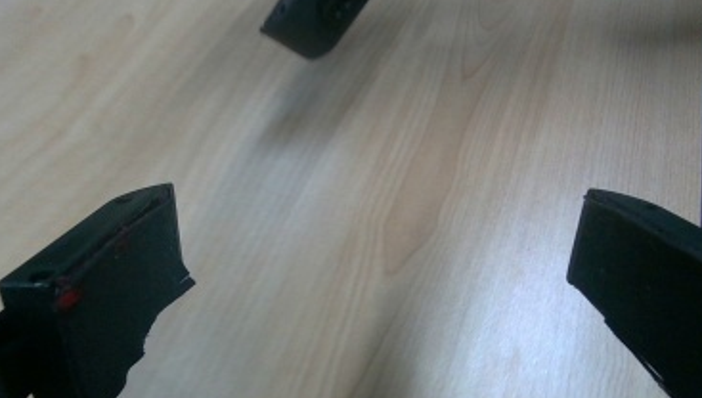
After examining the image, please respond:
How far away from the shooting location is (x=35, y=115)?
229mm

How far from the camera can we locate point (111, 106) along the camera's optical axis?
232 millimetres

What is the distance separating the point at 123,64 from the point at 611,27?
0.308 meters

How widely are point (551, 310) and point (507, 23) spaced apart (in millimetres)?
183

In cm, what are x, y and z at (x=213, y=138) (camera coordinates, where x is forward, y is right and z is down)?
(22.2, -7.5, -3.3)

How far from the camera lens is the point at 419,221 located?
19.9 cm

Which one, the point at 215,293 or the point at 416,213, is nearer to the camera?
the point at 215,293

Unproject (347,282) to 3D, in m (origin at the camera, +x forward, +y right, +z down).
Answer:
(0.185, -0.002, 0.037)

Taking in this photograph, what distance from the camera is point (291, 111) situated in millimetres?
231

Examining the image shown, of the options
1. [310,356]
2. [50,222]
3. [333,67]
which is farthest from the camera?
[333,67]

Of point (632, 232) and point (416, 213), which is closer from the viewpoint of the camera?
point (632, 232)

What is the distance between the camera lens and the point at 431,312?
7.04 inches

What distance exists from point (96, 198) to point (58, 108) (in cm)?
7.2

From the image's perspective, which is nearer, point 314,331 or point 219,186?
point 314,331

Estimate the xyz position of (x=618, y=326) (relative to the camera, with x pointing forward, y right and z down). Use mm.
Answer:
(81, 51, 24)

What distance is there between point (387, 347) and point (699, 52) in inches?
10.32

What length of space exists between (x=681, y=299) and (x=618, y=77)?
0.224m

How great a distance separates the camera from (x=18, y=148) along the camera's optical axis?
0.218 meters

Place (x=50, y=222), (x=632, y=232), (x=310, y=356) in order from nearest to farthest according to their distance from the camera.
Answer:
(x=632, y=232), (x=310, y=356), (x=50, y=222)

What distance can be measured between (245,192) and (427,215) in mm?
90

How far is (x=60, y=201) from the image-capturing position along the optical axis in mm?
202

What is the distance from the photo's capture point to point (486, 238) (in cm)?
19.6

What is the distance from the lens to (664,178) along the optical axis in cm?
21.3
